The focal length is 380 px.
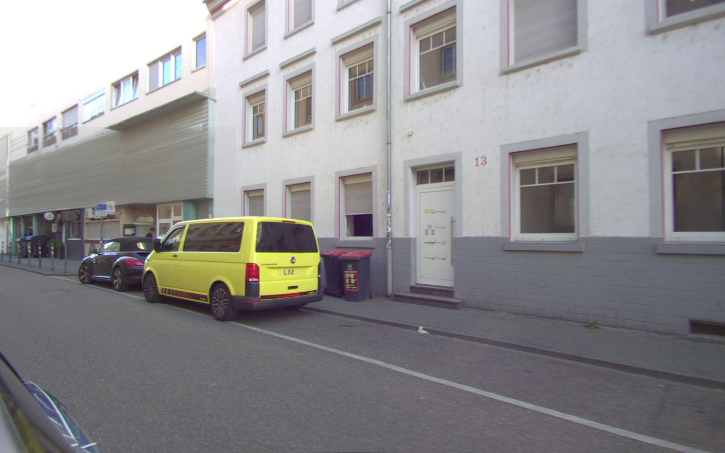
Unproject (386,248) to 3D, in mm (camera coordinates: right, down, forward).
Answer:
(693, 514, 8692)

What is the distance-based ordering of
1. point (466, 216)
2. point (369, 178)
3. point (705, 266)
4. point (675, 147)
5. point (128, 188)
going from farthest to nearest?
point (128, 188), point (369, 178), point (466, 216), point (675, 147), point (705, 266)

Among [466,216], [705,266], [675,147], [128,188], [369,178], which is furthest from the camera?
[128,188]

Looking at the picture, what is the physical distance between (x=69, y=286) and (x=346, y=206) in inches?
347

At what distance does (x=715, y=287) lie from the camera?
5062 millimetres

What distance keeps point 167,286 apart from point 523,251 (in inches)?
285

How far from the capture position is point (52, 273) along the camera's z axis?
590 inches

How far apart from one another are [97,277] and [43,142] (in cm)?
2143

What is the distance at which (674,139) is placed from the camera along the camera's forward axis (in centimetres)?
551

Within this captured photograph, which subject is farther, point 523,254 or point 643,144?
point 523,254

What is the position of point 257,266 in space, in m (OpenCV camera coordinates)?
(-1.72, 0.69, 6.52)

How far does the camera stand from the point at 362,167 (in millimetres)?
9173

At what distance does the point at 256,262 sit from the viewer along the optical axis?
6.44 m

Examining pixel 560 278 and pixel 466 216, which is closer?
pixel 560 278

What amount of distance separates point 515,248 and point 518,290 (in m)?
0.72

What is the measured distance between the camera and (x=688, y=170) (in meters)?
5.49

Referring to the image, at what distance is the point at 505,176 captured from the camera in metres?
6.95

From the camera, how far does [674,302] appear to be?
209 inches

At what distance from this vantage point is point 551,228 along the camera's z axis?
6.70 meters

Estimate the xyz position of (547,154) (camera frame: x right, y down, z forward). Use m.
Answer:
(3.38, -1.22, 6.66)

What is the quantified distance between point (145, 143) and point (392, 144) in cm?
1277

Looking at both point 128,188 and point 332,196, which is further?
point 128,188

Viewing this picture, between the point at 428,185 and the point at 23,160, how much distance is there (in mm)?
33630
